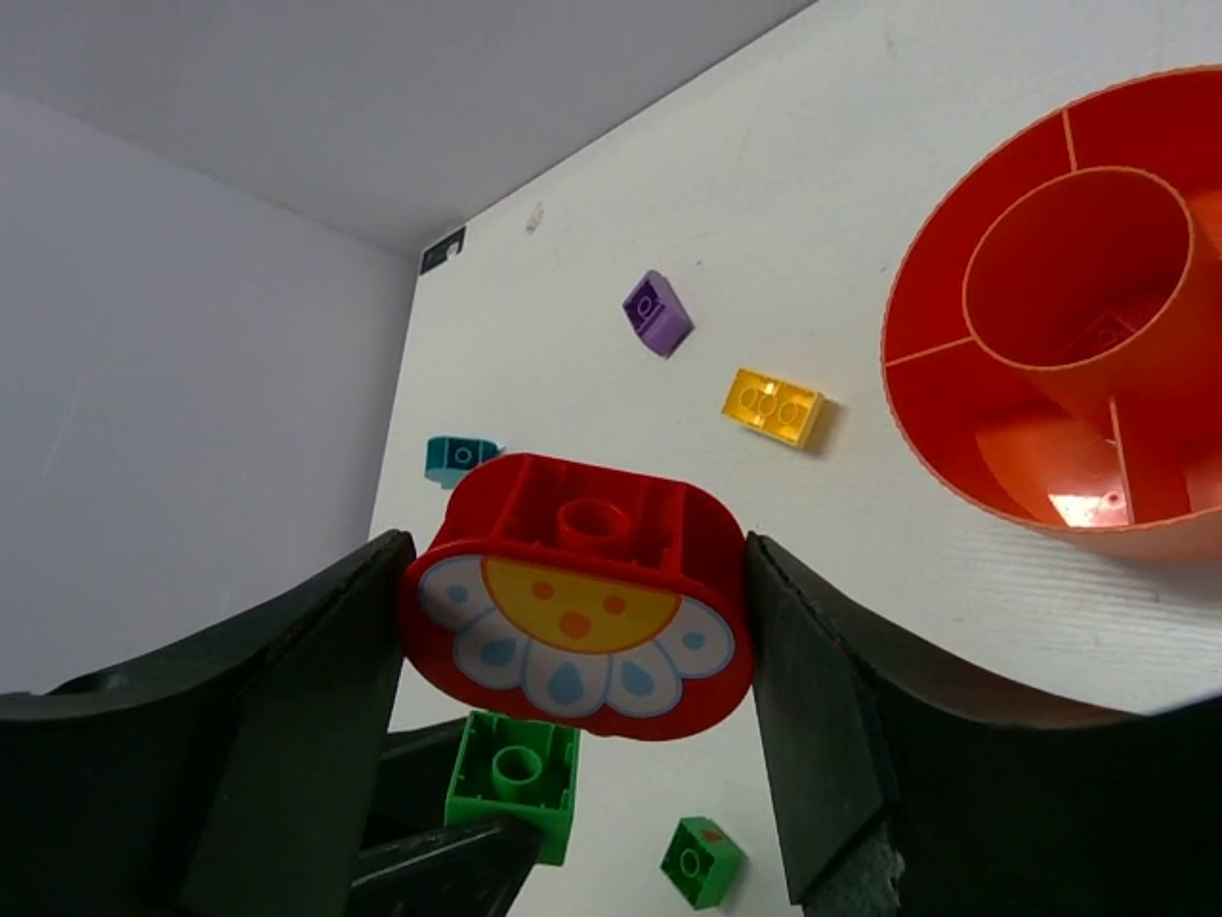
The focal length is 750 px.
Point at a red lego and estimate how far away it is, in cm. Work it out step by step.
Location: (573, 574)
Opposite edges: (411, 565), (747, 629)
Apparent size = √((747 - 411)² + (629 - 565)²) = 342 px
Real size ≈ 5.7 cm
Distance from the camera = focal length · real size / apparent size = 750 · 5.7 / 342 = 12.5 cm
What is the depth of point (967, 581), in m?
0.338
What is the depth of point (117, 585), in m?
0.760
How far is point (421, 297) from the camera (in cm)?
92.6
